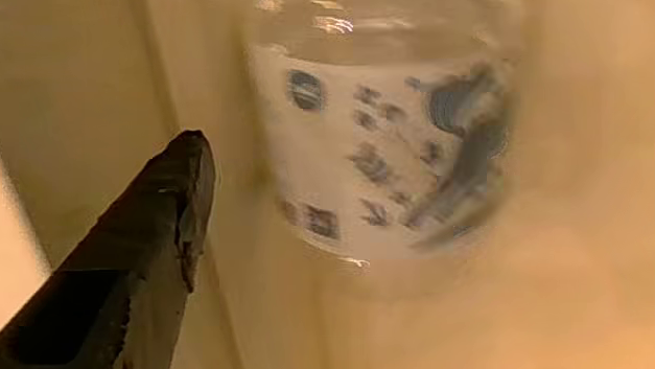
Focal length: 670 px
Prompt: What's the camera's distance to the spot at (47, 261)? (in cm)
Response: approximately 11.4 cm

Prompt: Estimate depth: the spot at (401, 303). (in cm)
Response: approximately 27.4 cm

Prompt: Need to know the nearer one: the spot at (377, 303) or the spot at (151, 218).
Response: the spot at (151, 218)

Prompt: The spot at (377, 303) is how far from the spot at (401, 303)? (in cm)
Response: approximately 1.0 cm

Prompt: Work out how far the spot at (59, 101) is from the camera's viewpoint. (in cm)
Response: approximately 11.7 cm

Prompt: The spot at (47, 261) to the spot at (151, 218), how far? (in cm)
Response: approximately 2.6 cm

